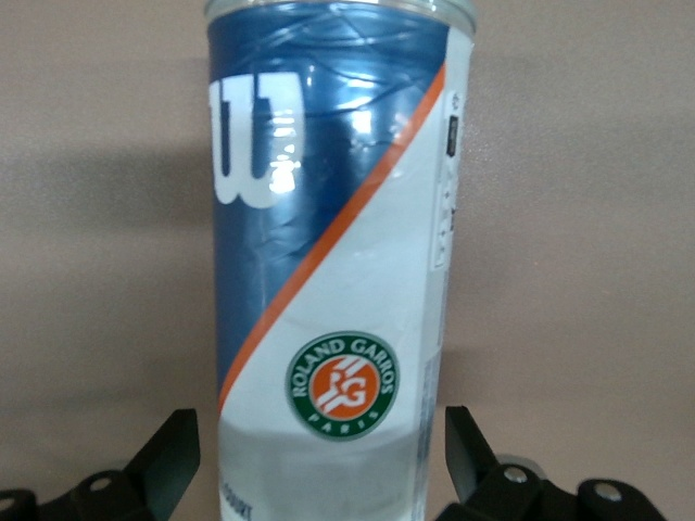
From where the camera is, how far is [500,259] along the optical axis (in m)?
0.18

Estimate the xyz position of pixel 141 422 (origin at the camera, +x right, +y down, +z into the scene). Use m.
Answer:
(-0.094, 0.073, 0.189)

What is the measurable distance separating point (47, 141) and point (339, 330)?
14.2 cm

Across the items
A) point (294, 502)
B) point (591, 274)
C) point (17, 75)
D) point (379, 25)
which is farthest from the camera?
point (591, 274)

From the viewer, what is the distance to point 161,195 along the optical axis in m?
0.17

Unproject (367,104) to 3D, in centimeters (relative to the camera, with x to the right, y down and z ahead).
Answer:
(0.4, -3.5, 9.3)

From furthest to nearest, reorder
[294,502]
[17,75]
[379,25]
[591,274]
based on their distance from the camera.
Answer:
[591,274] > [17,75] > [294,502] > [379,25]

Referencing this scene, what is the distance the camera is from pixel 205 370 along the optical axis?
0.18 metres

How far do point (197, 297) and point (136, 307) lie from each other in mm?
26

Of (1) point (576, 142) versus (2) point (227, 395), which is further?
(1) point (576, 142)

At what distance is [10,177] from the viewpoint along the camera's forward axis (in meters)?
0.16

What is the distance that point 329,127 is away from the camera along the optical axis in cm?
9.3

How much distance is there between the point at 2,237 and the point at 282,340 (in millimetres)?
142

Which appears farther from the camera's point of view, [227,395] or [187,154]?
[187,154]

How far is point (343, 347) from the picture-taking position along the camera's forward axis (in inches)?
4.11

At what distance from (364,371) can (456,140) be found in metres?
0.06

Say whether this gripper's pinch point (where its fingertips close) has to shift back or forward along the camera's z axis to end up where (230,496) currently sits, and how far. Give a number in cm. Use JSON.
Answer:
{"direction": "back", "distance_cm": 4.1}

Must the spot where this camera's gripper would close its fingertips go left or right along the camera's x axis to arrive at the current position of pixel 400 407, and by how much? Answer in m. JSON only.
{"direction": "right", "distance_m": 0.024}

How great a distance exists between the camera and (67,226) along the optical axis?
0.551 ft

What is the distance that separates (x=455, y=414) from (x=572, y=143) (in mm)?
117

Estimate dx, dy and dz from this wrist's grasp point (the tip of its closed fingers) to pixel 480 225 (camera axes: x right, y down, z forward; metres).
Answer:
(0.065, -0.075, 0.012)

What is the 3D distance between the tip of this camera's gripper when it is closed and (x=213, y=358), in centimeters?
5.6

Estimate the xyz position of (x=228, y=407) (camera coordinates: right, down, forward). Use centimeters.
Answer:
(-3.3, 4.0, 11.5)

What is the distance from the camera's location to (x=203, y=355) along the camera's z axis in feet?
0.60

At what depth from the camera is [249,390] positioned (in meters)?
0.11

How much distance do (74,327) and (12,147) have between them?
0.246 ft

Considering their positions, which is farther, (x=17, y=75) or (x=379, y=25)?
(x=17, y=75)
